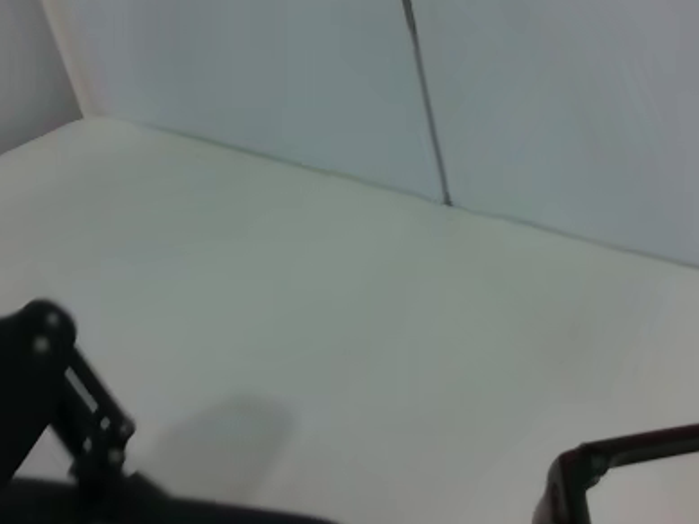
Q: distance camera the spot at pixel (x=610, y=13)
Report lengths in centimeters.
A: about 46.8 cm
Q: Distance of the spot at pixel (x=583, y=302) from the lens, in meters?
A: about 0.519 m
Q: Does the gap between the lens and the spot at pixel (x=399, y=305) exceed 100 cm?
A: nope
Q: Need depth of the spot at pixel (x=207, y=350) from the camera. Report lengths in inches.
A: about 21.6 in
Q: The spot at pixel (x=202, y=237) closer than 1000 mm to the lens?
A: yep
